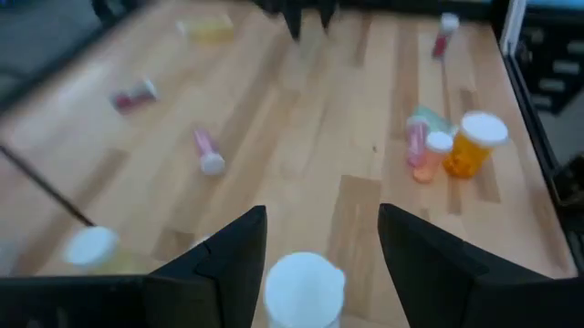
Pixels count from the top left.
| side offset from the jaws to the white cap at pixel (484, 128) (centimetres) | 18.5 to the right |
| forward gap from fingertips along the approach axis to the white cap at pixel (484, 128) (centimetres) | 20.4 |
